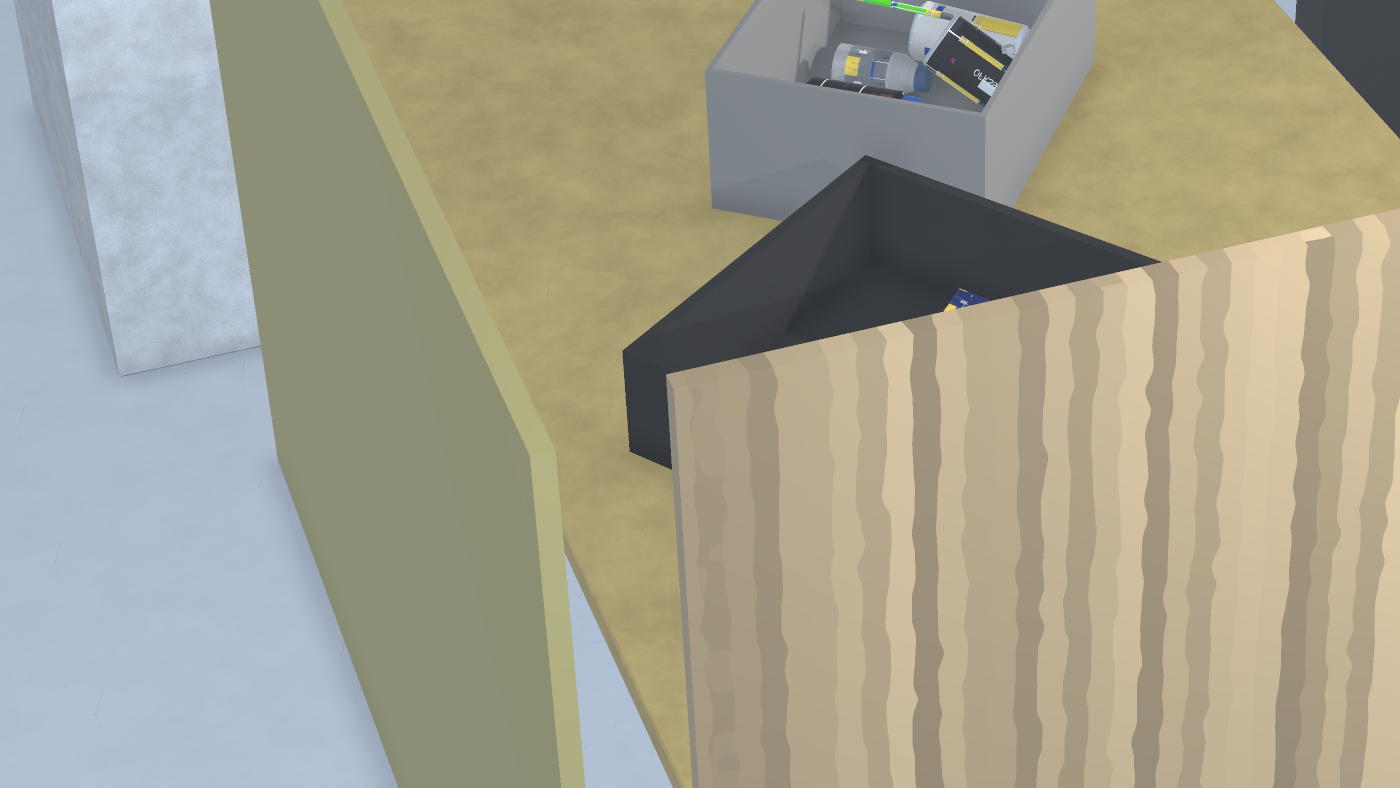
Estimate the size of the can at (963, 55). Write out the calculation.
Physical span ≈ 8.0 cm
Edge pixels: (938, 37), (999, 81)
Span in the image = √((999 - 938)² + (81 - 37)²) = 75 px
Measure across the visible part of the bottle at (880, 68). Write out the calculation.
Physical span ≈ 11.1 cm
Edge pixels: (833, 59), (932, 78)
Span in the image = √((932 - 833)² + (78 - 59)²) = 101 px
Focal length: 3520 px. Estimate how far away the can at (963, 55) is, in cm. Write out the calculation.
Depth = focal length · physical span / span in the image = 3520 · 8.0 / 75 = 375.5 cm
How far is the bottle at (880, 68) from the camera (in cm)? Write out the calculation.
Depth = focal length · physical span / span in the image = 3520 · 11.1 / 101 = 386.9 cm
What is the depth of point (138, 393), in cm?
458.8
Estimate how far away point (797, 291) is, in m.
3.511
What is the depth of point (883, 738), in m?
2.912
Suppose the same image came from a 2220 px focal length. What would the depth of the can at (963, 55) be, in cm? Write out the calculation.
Depth = focal length · physical span / span in the image = 2220 · 8.0 / 75 = 236.8 cm
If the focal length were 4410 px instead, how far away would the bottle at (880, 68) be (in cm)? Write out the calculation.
Depth = focal length · physical span / span in the image = 4410 · 11.1 / 101 = 484.7 cm
